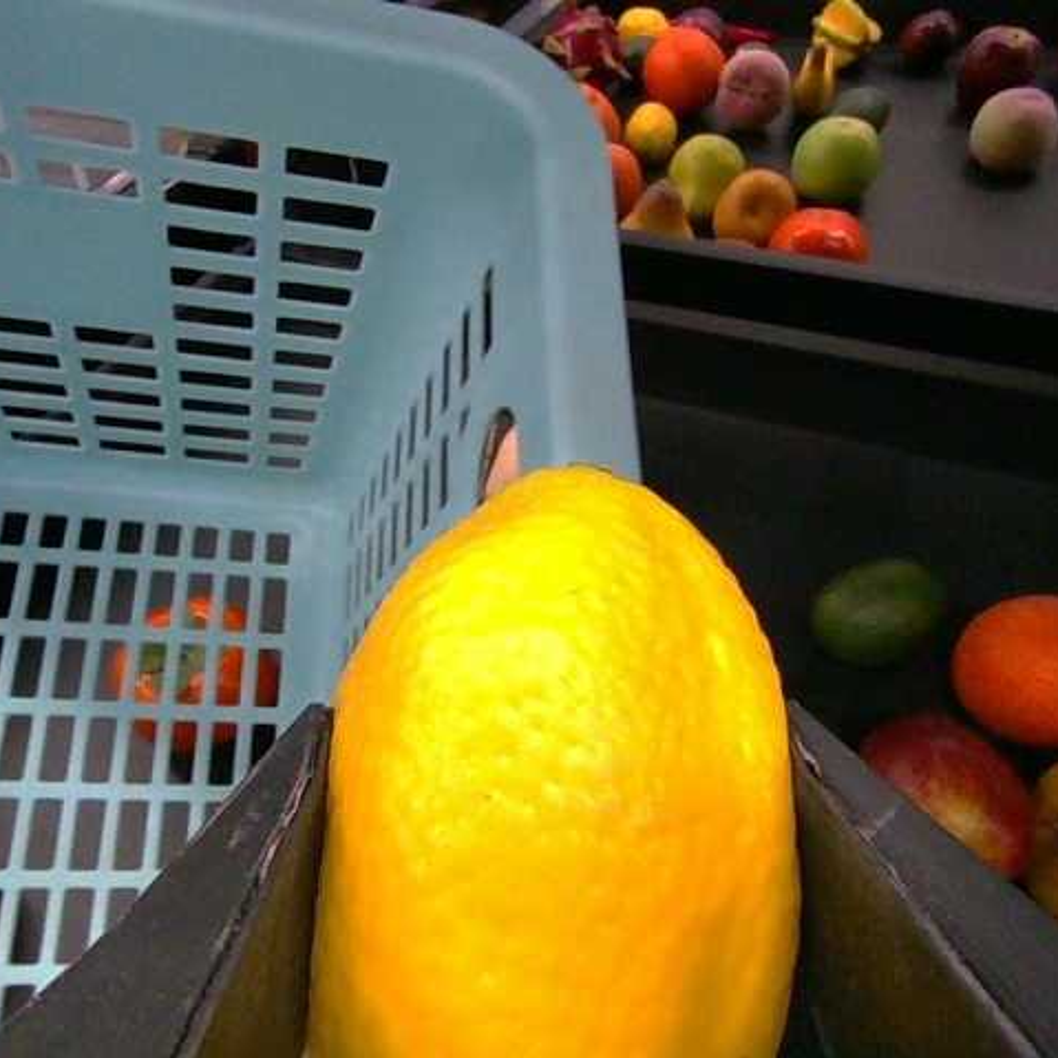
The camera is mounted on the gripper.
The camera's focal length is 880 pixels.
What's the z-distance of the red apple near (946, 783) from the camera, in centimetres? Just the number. 39.1
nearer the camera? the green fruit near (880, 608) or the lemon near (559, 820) lemon
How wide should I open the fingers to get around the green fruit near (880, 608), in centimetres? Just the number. 5.4
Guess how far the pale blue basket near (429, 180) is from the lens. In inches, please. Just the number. 8.4
